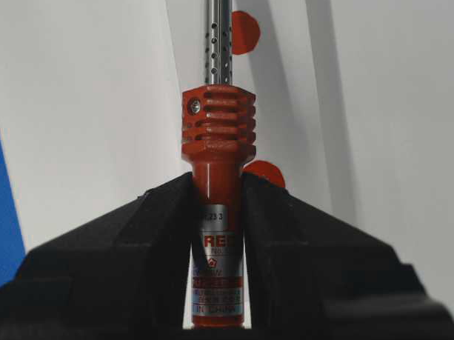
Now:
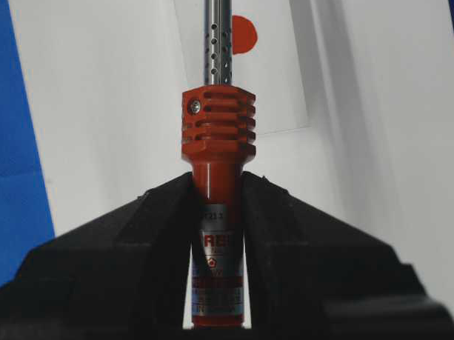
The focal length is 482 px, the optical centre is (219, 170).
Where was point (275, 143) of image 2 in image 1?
hidden
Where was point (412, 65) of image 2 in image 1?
out of view
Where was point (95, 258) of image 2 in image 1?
on the gripper
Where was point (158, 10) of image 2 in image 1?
[169, 131]
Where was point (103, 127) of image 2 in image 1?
hidden
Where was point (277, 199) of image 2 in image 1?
on the gripper
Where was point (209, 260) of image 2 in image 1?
moved
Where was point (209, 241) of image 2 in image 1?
moved
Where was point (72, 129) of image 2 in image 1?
hidden
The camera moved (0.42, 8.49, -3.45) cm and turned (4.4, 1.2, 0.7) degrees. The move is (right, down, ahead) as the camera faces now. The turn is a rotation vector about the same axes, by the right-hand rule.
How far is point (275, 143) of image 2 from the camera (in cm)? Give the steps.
Same point in image 1: hidden, so can't triangulate
Depth by eye ≈ 25.6 cm
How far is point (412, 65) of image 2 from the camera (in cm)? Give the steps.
Same point in image 1: out of view, so can't triangulate
Depth by eye ≈ 25.7 cm
